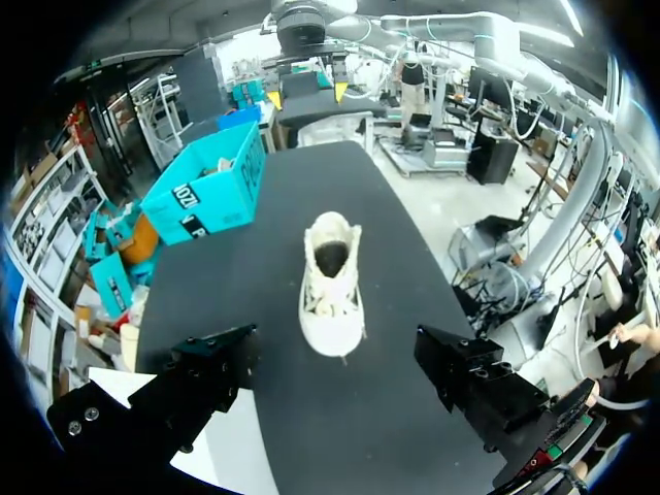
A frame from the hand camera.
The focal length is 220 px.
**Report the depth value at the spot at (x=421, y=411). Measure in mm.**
238

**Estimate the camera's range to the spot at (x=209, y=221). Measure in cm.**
46.8

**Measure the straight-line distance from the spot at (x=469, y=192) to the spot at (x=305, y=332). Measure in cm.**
205.7

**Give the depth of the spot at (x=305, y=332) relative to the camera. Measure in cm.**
30.4

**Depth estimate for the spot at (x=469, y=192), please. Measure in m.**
1.731

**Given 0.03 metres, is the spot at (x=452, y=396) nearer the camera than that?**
no

